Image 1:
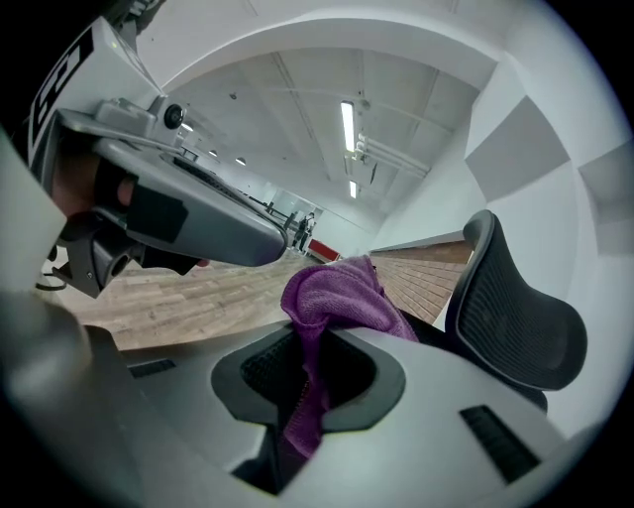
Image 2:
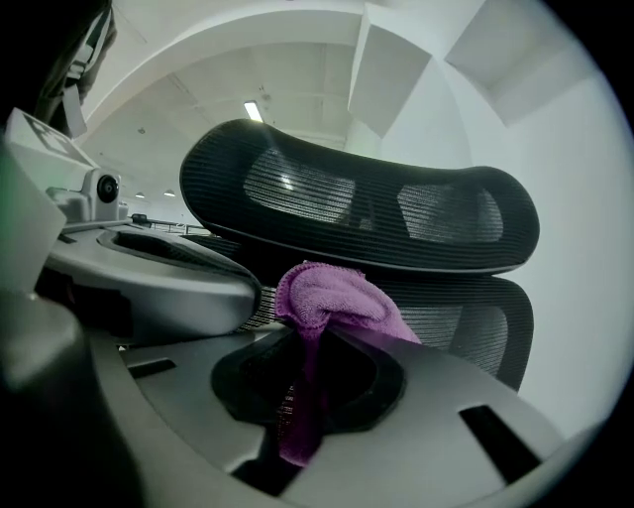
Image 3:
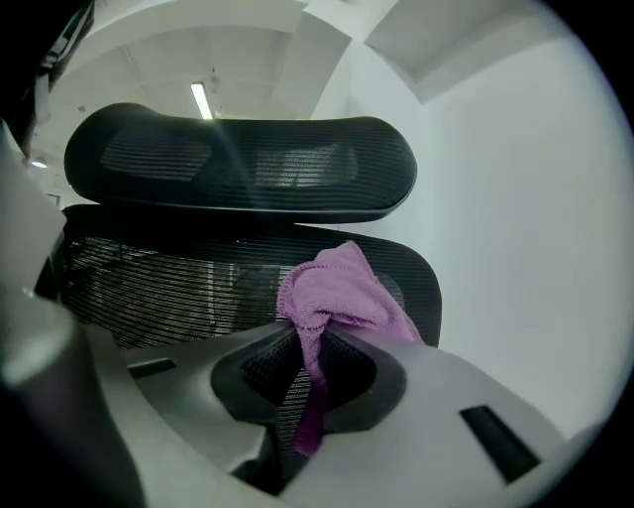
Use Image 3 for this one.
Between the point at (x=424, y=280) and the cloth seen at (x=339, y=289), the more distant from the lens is the point at (x=424, y=280).
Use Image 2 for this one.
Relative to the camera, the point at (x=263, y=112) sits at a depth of 6.8 ft.
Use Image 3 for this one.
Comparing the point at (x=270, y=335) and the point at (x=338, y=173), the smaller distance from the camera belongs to the point at (x=270, y=335).
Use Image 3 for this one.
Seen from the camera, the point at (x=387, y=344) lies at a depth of 0.2 ft.
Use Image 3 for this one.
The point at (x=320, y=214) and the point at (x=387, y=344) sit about 0.3 ft from each other.
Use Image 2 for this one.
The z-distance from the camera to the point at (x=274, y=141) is 0.3 ft.
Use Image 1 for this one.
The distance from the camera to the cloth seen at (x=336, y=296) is 0.3 ft.
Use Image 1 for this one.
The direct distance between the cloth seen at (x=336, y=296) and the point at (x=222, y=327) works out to 4.3 ft.
